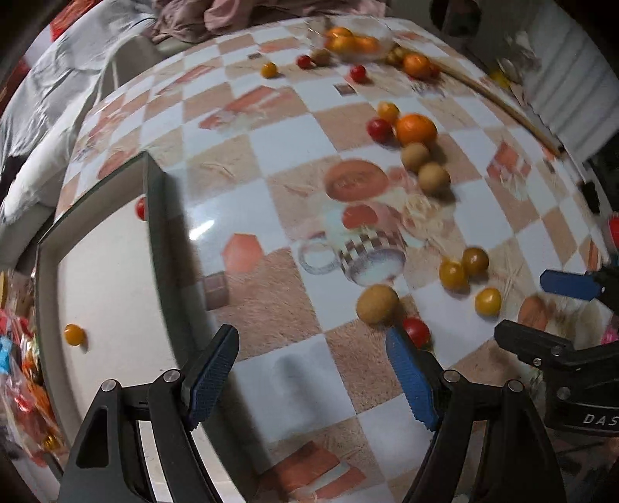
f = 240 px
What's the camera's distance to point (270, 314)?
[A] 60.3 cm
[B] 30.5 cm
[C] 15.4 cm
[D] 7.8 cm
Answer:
C
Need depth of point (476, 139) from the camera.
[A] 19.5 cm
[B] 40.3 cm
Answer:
A
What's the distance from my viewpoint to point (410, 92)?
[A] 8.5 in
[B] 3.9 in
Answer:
A
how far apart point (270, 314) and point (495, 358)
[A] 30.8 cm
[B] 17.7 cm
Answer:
B
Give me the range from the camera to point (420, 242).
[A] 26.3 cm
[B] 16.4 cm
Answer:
B
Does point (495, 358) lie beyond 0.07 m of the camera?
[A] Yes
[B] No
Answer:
A
